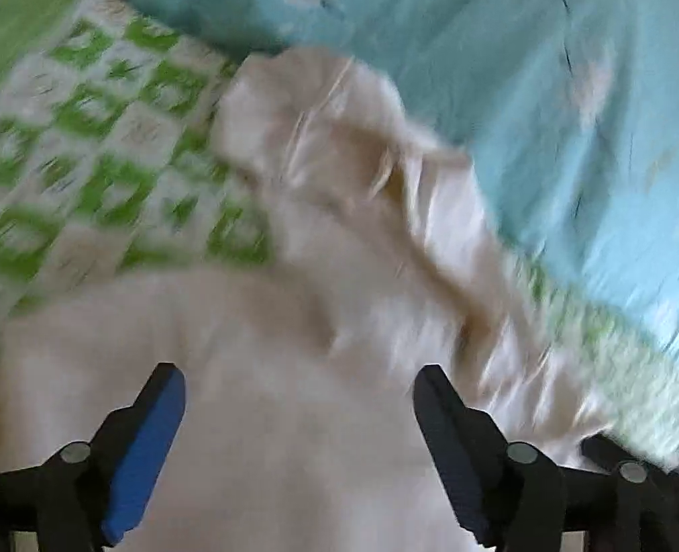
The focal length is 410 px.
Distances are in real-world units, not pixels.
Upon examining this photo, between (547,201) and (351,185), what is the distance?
0.727 ft

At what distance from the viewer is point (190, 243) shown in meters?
0.230

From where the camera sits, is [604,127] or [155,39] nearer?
[155,39]

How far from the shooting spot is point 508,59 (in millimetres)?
275

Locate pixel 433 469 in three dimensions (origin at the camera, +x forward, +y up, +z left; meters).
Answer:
(0.256, -0.131, -0.066)

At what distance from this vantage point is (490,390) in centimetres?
30.8

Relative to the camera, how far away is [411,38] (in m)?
0.273

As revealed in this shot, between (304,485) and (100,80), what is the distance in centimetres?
28.1

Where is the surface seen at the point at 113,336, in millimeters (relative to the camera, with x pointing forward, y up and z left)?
(185, -32, 113)

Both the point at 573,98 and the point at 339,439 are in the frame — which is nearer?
the point at 339,439

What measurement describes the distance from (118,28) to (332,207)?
215 mm

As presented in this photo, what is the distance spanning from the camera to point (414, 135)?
28.6 cm

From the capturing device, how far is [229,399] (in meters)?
0.192

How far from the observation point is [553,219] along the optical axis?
39.7 centimetres

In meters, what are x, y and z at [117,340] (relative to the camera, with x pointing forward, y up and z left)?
(0.185, -0.034, 0.111)

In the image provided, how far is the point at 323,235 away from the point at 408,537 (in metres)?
0.212

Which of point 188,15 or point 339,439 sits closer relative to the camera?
point 339,439

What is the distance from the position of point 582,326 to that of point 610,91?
28.4 cm

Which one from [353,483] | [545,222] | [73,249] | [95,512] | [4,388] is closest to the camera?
[95,512]

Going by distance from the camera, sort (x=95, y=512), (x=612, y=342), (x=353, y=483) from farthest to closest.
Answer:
(x=612, y=342) → (x=353, y=483) → (x=95, y=512)

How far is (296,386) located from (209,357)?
0.052m

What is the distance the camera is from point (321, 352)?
0.226 m

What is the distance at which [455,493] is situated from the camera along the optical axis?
3.15 inches
